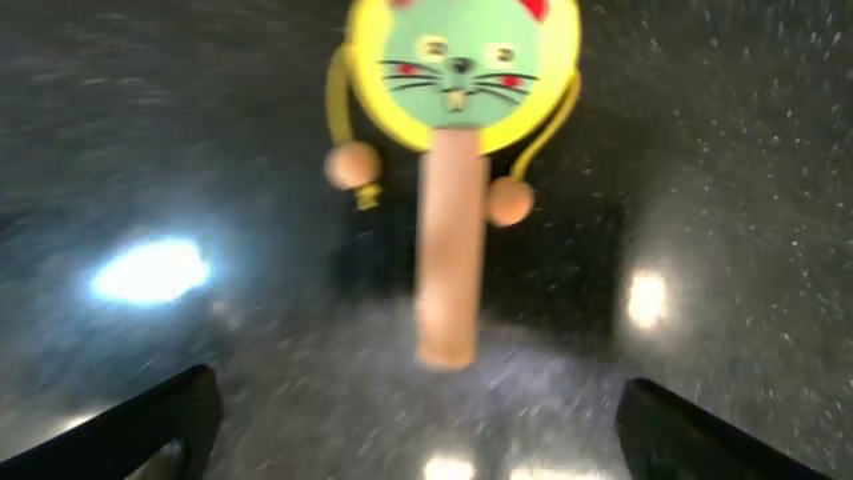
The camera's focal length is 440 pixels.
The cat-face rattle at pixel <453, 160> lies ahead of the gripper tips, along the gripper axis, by 21 mm.
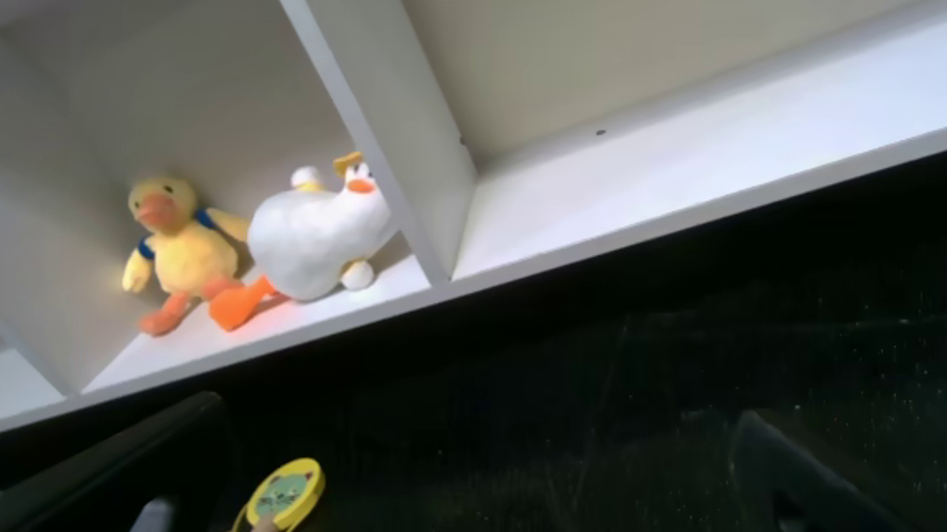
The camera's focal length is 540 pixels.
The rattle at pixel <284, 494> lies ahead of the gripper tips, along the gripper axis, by 147 mm.
